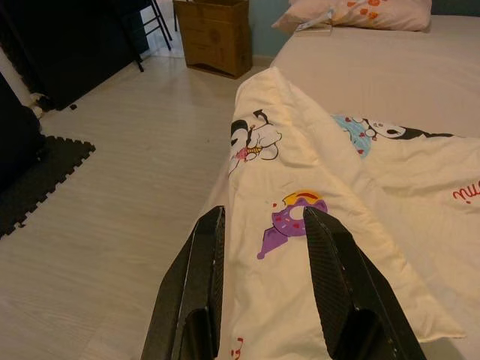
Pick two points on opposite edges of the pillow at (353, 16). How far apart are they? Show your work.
Real size ≈ 58.5 cm
Edges: (281, 16), (430, 16)
Size in the image = 430 − 281 = 149 px
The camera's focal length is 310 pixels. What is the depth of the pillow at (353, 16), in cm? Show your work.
Depth = focal length × real size / size in the image = 310 × 58.5 / 149 = 121.7 cm
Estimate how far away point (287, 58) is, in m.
1.003
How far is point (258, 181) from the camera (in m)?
0.528
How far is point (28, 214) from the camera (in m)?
1.142
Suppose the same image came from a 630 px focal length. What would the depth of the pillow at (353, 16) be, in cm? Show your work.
Depth = focal length × real size / size in the image = 630 × 58.5 / 149 = 247.3 cm
